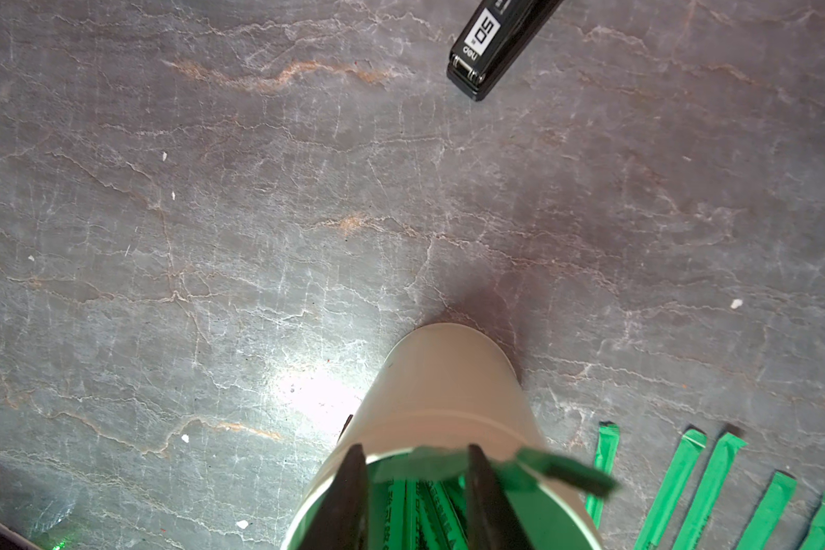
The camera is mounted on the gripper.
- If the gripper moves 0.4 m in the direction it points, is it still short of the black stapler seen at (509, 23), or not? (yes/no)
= no
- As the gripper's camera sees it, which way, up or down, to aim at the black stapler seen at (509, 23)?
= up
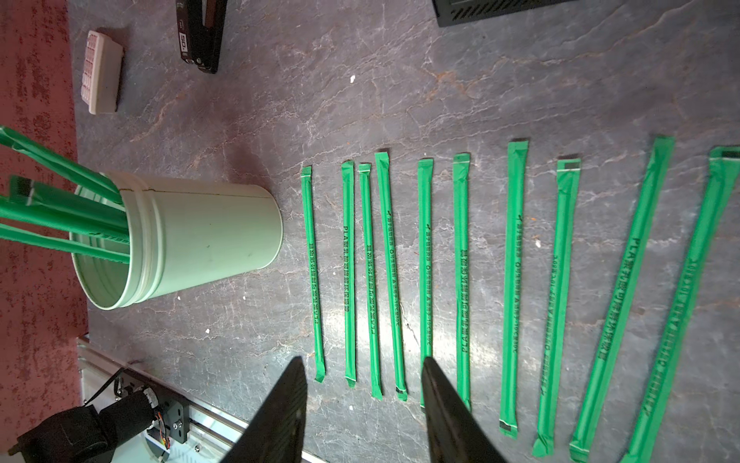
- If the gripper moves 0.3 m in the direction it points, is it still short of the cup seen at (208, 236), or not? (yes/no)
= no
